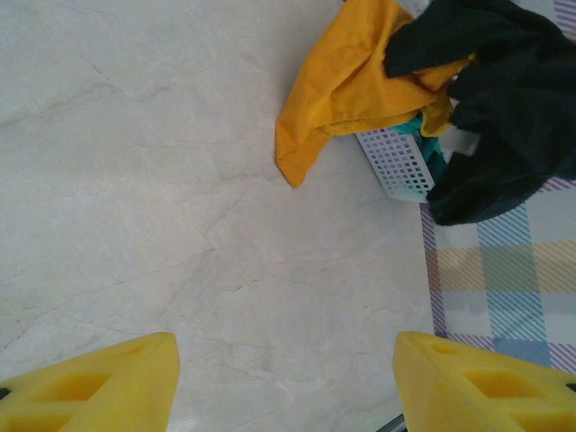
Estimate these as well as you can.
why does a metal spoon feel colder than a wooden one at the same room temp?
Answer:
Metal conducts heat away from your hand faster than wood does.
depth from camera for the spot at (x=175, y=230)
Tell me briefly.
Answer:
It's 34.8 cm away.
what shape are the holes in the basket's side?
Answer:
They're small and roughly square, laid out in a grid.
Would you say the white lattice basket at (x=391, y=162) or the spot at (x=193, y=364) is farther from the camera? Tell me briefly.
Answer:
The white lattice basket at (x=391, y=162) is farther.
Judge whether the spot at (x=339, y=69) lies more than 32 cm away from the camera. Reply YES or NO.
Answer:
YES
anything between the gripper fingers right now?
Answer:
no, nothing
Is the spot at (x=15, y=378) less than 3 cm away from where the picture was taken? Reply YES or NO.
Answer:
NO
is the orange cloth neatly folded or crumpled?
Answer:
crumpled and draped loosely
